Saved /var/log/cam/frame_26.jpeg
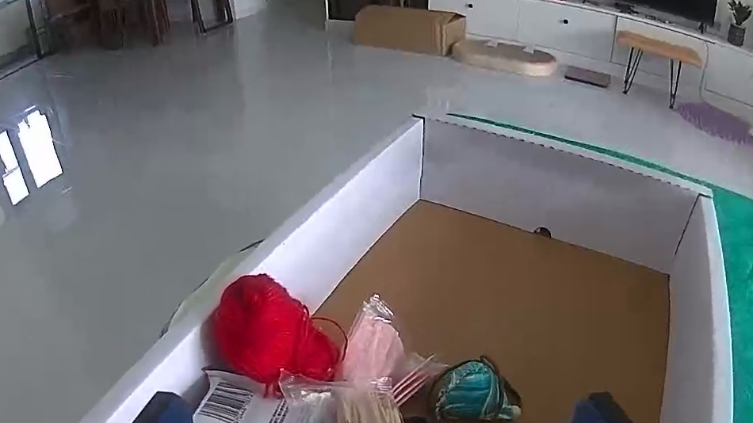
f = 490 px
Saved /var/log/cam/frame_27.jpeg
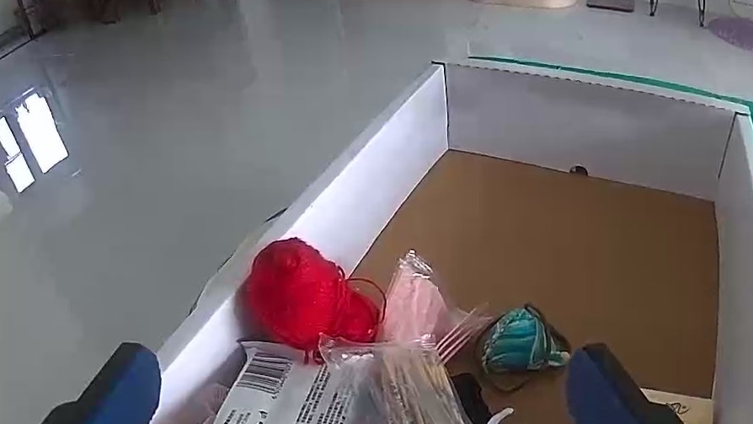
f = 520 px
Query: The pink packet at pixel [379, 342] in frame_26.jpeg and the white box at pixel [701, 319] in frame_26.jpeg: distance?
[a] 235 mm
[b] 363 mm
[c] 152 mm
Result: a
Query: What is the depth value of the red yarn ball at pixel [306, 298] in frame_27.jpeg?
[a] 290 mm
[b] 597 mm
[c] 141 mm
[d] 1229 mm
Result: a
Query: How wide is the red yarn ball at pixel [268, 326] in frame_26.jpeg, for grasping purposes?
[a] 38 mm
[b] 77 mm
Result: b
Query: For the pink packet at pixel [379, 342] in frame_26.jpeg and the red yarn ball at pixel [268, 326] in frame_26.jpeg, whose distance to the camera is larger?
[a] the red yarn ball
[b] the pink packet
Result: b
